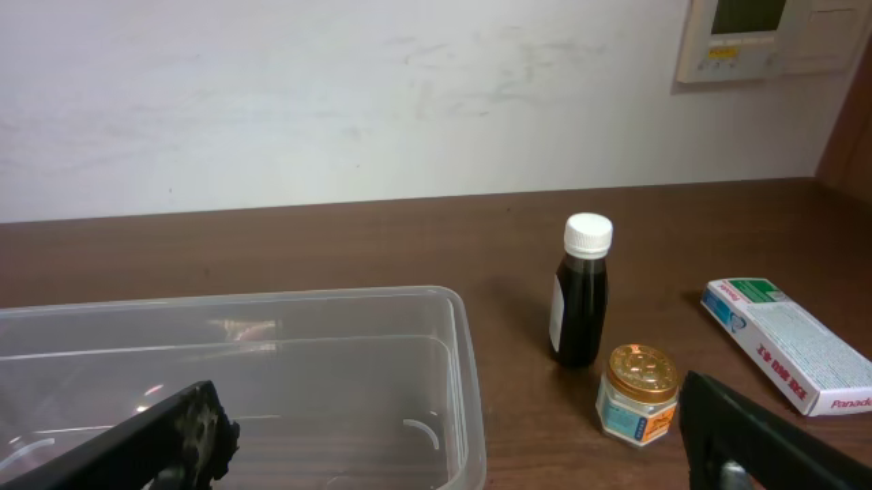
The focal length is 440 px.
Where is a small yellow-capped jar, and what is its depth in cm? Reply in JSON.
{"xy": [641, 374], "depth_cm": 26.0}
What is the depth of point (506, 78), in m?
0.56
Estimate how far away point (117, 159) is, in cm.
60.1
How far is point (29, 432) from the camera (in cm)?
30.5
